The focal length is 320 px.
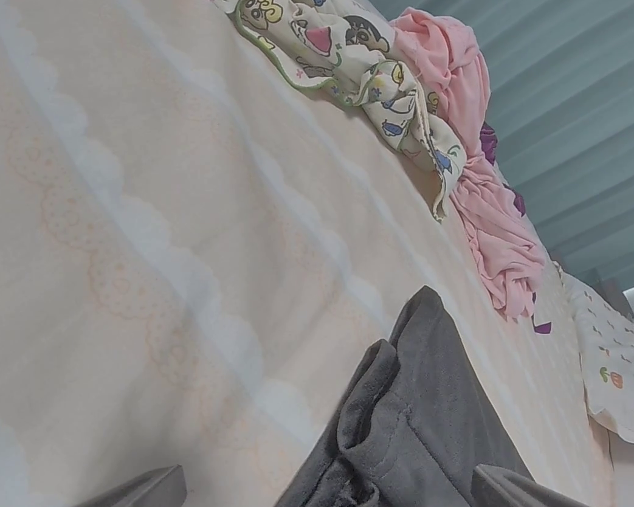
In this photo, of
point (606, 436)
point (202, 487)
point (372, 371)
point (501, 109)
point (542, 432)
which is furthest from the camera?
point (501, 109)

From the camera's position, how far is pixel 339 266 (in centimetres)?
16.3

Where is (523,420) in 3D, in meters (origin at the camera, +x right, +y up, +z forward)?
(0.203, -0.154, 0.243)

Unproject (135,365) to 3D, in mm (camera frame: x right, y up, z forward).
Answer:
(-52, -30, 78)

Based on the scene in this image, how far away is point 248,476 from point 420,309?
0.124 metres

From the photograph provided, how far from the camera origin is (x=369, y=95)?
0.271 meters

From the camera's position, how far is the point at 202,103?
0.152 metres

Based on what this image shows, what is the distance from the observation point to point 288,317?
12.6cm

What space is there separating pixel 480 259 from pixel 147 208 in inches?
12.93

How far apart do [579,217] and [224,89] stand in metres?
1.648

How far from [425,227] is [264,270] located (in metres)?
0.180

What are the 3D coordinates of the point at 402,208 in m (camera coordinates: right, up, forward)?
(0.067, 0.037, 0.250)

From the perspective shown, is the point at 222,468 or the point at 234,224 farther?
the point at 234,224

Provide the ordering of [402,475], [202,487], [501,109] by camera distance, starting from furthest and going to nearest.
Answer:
[501,109] > [402,475] > [202,487]

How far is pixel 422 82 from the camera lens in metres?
0.269

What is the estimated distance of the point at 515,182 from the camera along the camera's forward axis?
4.344 feet

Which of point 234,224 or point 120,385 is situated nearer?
point 120,385

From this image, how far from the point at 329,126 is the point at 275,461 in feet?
0.723

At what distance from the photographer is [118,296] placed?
0.085 meters

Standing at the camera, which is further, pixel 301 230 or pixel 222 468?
pixel 301 230

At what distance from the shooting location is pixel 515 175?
1.308 metres

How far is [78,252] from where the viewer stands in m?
0.083

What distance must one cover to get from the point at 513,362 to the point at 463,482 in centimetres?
20.5
